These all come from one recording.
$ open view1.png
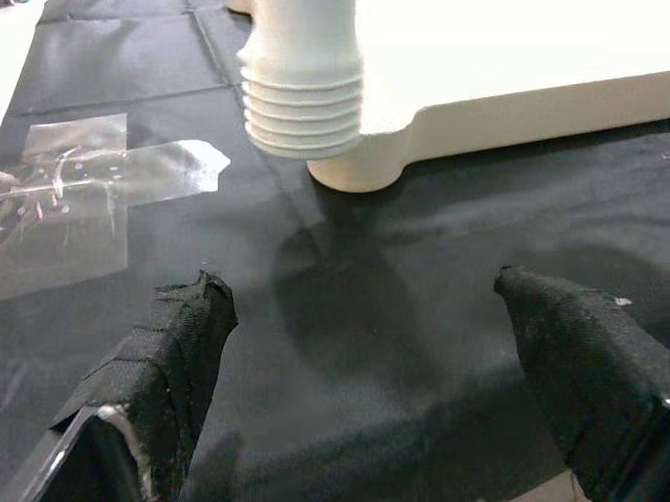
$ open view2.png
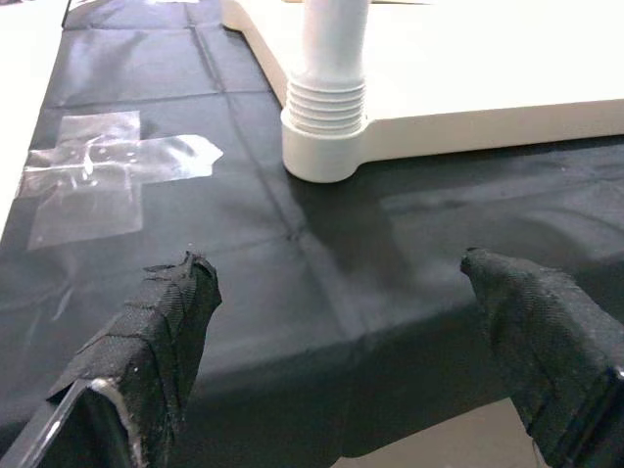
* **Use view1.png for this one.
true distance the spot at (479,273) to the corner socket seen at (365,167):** 7 centimeters
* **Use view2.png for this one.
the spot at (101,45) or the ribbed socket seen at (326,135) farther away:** the spot at (101,45)
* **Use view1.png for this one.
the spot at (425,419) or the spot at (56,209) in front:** the spot at (425,419)
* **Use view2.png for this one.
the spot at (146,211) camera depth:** 23 centimeters
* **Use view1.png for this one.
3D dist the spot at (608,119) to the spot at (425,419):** 22 centimeters
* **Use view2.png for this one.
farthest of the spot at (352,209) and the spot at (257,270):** the spot at (352,209)
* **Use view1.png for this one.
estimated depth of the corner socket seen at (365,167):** 20 centimeters
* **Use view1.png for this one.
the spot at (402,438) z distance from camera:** 13 centimeters
